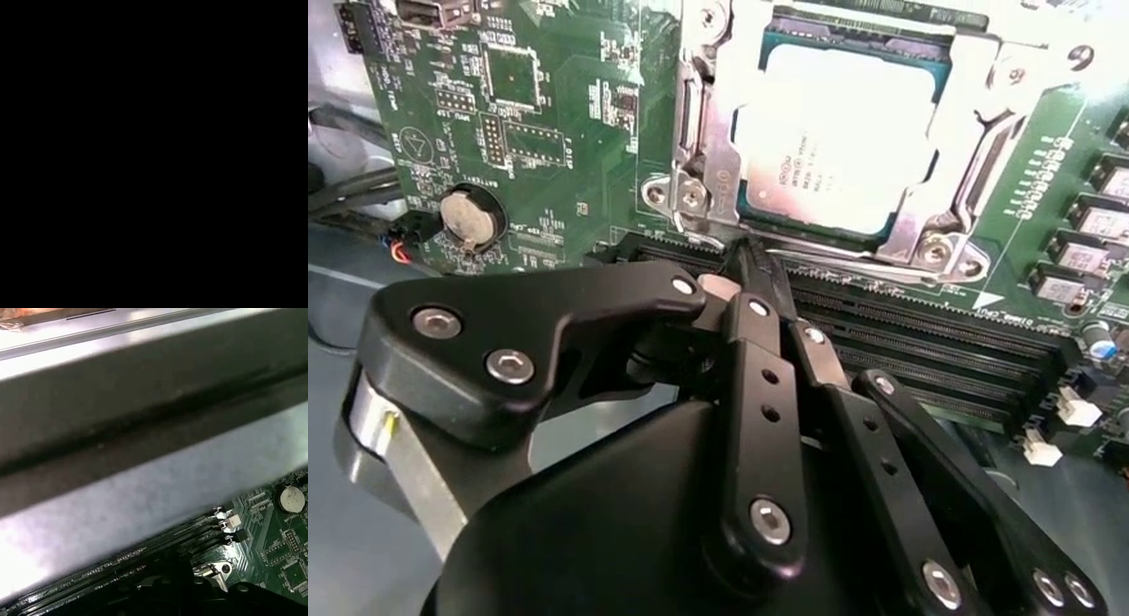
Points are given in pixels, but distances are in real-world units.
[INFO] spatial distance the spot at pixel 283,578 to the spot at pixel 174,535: 3.3 inches
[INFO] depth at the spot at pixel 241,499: 7.2 inches
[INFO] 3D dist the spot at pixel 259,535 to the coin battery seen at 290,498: 1.4 inches
